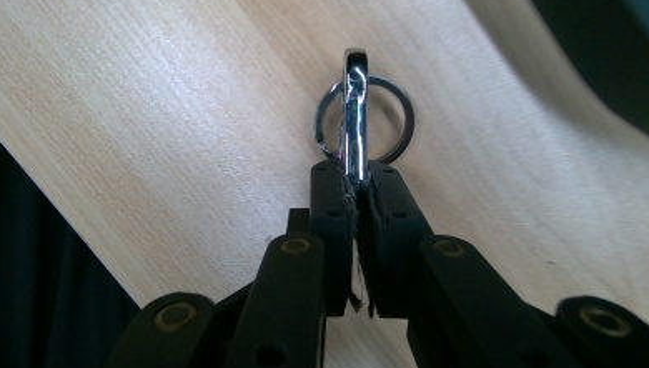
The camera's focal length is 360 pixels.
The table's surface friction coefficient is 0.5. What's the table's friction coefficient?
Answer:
It's 0.5.
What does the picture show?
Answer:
A black robotic gripper holds a shiny metal object with a ring over a light wood-grain surface.
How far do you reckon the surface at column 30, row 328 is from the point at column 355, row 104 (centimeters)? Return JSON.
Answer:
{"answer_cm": 17.3}
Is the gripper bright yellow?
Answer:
No, it's black.
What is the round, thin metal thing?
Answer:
It looks like a key ring.
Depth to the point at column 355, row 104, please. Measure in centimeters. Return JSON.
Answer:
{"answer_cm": 9.2}
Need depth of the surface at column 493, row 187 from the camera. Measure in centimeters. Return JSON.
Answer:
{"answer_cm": 11.8}
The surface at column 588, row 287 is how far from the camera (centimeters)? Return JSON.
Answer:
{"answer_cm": 12.1}
